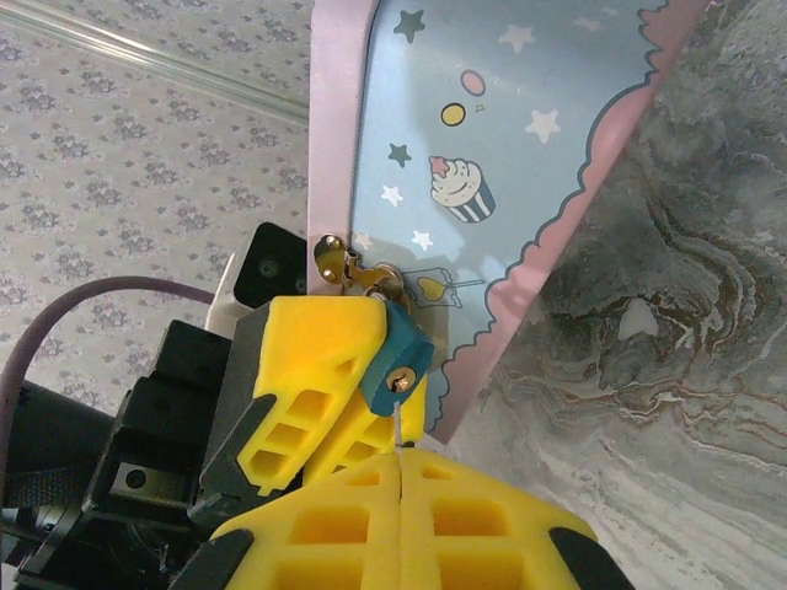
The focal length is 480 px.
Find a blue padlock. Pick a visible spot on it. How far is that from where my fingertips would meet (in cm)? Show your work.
Where the fingertips would meet: at (400, 477), depth ~ 9.3 cm
Blue padlock: at (400, 363), depth ~ 12.6 cm
Ahead = object depth - fingertip depth = 12.6 - 9.3 = 3.3 cm
Right of the fingertips ~ 0.0 cm
Down from the fingertips ~ -1.8 cm
Total distance = sqrt(ahead**2 + right**2 + down**2) = sqrt(3.3**2 + 0.0**2 + (-1.8)**2) = 3.8 cm
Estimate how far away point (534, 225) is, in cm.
10.8
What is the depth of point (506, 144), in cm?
9.8
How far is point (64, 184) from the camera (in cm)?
70.1
